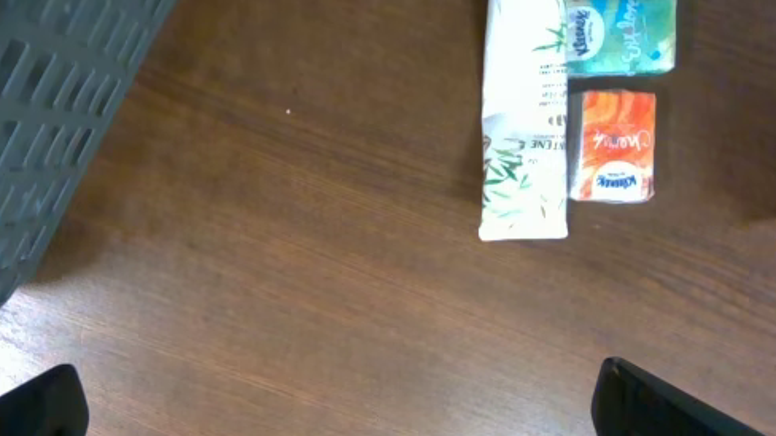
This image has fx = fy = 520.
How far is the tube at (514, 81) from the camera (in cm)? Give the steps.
Physical size ≈ 5.2 cm
Opposite edges: (484, 81), (566, 81)
Size in the image = 566 - 484 = 82 px
Distance = focal length * physical size / size in the image = 520 * 5.2 / 82 = 33.0 cm
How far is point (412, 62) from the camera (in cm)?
37.3
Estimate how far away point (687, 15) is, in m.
0.370
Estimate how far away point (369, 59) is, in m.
0.373
